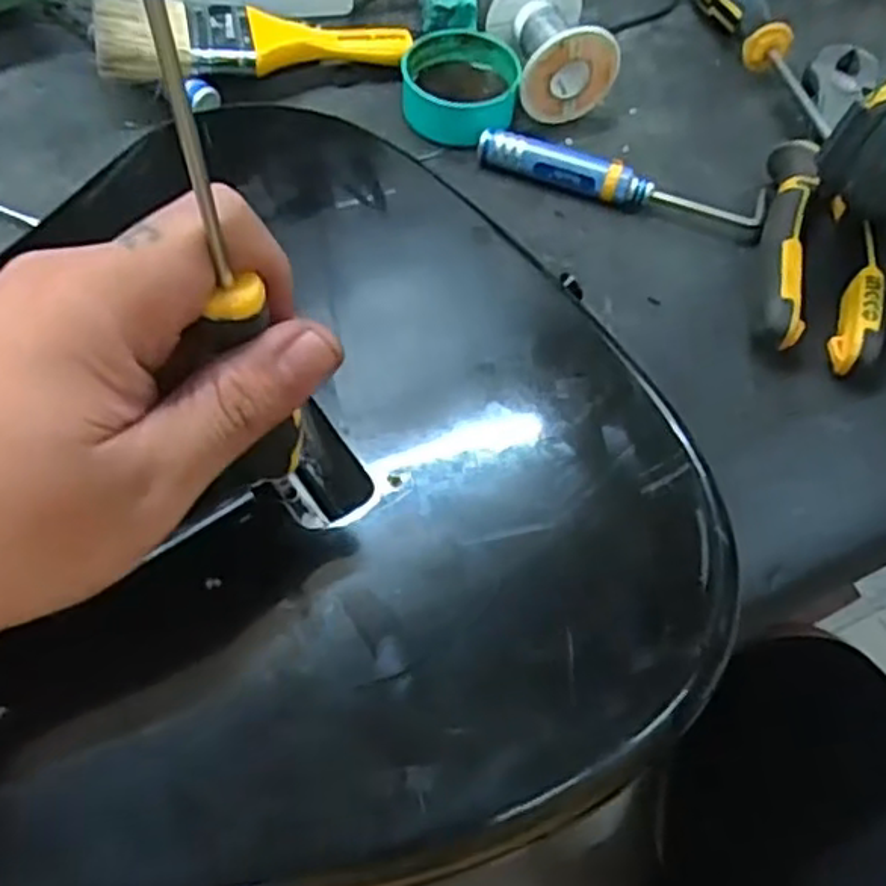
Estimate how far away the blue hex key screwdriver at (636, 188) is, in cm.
43.8
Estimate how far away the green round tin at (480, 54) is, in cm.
46.0
